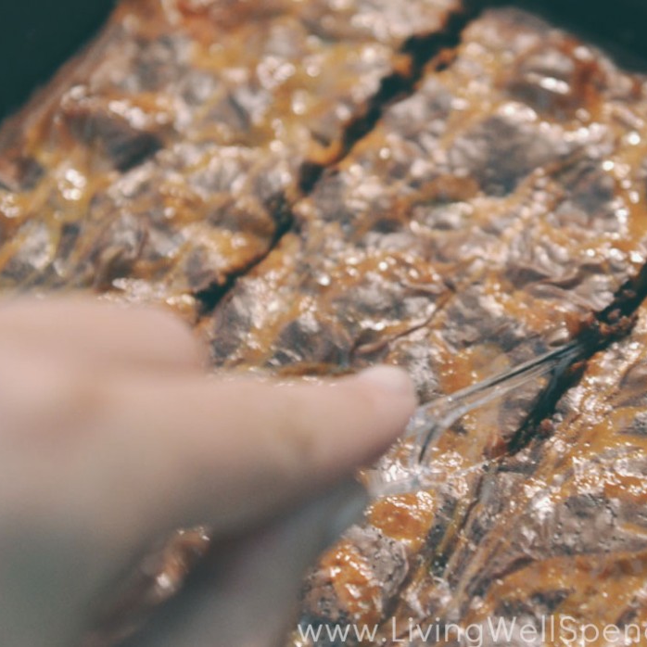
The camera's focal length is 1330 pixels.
The brownie seen at column 471, row 247 measures 55 mm across.
Measured from the camera, the brownie seen at column 471, row 247 is 250 mm away.
